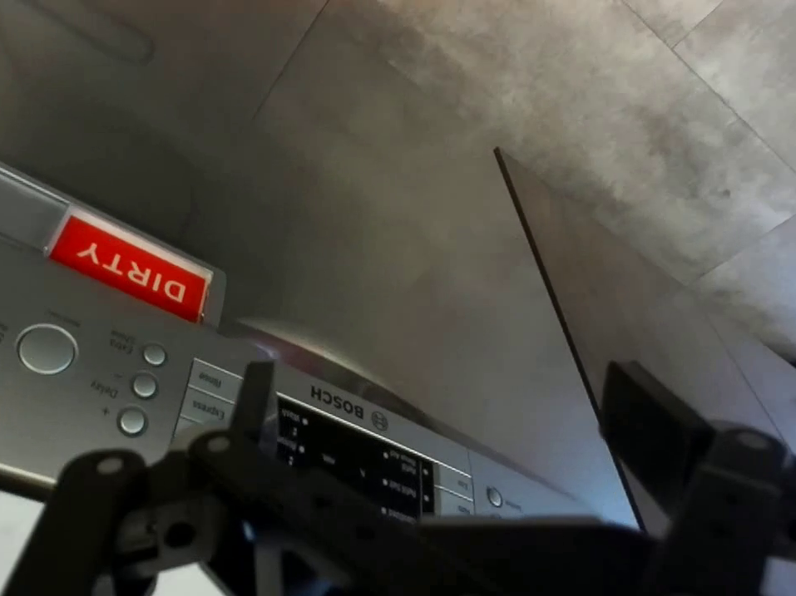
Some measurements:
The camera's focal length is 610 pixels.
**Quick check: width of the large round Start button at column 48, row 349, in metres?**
0.022 m

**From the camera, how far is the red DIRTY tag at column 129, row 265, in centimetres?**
30.8 cm

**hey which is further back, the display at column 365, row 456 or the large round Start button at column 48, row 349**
the display

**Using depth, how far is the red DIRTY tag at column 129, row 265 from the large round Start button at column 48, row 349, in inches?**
2.8 in

